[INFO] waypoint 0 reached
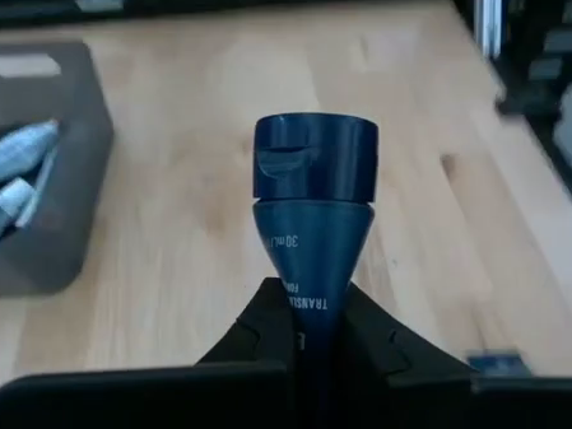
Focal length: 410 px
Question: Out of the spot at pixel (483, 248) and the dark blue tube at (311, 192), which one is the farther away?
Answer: The spot at pixel (483, 248) sits farther back.

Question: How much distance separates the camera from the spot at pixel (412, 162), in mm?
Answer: Approximately 357 millimeters.

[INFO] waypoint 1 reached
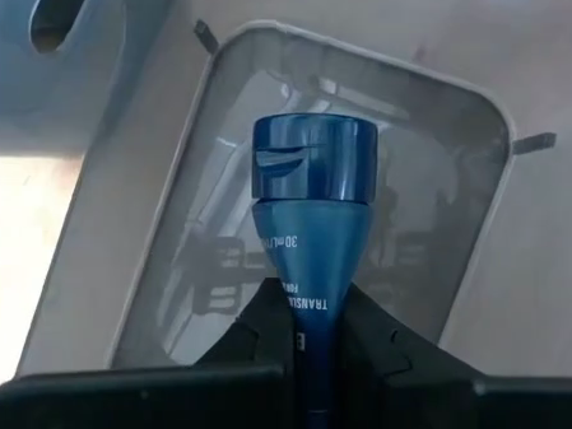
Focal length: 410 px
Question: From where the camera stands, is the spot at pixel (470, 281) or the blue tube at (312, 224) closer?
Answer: The blue tube at (312, 224) sits closer.

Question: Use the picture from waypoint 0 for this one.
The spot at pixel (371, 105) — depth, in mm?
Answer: 397 millimeters or so.

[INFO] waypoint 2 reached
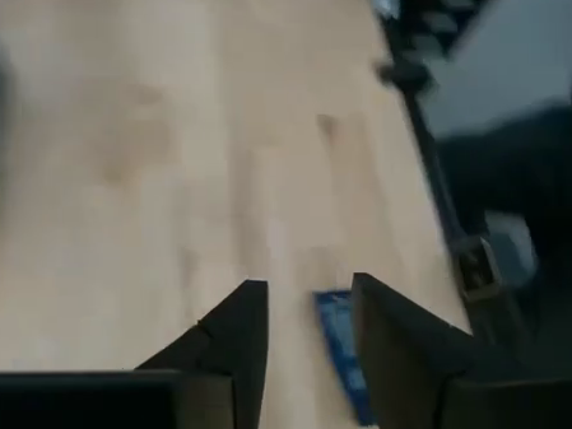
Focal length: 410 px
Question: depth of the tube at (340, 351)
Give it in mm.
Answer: 312 millimeters.

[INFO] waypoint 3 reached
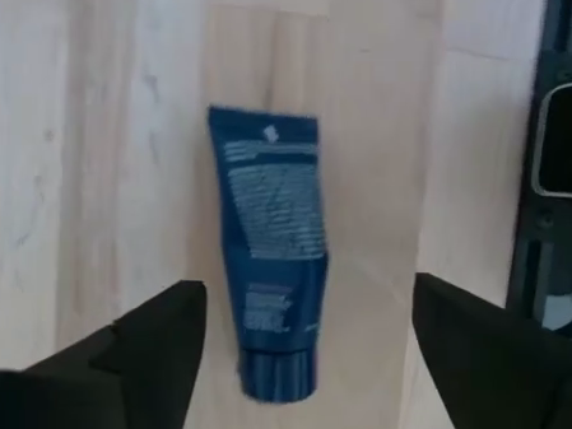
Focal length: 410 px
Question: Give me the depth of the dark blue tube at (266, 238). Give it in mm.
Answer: Somewhere near 137 millimeters.

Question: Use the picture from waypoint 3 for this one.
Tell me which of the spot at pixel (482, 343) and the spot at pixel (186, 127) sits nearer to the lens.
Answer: the spot at pixel (482, 343)

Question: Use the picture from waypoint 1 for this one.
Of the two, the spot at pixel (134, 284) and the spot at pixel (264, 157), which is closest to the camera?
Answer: Should be the spot at pixel (264, 157).

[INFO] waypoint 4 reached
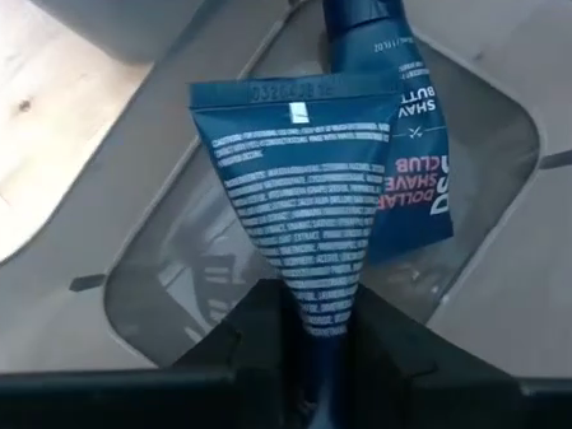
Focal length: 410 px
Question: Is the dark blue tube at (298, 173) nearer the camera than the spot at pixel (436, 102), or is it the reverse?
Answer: The dark blue tube at (298, 173) is nearer the lens.

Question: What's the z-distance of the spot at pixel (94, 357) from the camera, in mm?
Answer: It's 179 millimeters away.

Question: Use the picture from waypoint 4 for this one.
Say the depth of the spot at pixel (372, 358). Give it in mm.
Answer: Roughly 74 millimeters.

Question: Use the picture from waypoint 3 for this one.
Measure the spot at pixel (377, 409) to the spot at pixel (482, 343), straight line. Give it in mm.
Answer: The distance is about 119 millimeters.

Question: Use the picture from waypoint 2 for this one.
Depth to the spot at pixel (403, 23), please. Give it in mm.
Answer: Approximately 484 millimeters.

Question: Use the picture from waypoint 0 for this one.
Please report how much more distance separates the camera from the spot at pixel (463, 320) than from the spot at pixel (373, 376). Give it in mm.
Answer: Estimated 219 millimeters.

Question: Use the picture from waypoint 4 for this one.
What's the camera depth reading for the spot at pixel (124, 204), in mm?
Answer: Maybe 182 millimeters.

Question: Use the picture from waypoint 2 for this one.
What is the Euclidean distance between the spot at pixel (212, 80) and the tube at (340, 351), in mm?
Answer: Close to 282 millimeters.

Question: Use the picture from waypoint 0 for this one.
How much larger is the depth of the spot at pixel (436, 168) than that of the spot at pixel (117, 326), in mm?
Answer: Approximately 73 millimeters.

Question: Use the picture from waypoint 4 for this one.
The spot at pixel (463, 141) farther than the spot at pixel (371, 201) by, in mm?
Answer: Close to 96 millimeters.

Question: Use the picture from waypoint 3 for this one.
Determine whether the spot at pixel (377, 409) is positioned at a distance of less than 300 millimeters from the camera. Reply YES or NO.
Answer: YES

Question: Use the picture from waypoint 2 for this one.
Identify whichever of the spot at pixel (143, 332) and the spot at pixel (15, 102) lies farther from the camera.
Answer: Probably the spot at pixel (15, 102).

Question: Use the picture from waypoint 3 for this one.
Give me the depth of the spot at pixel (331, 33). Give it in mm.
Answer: Around 159 millimeters.

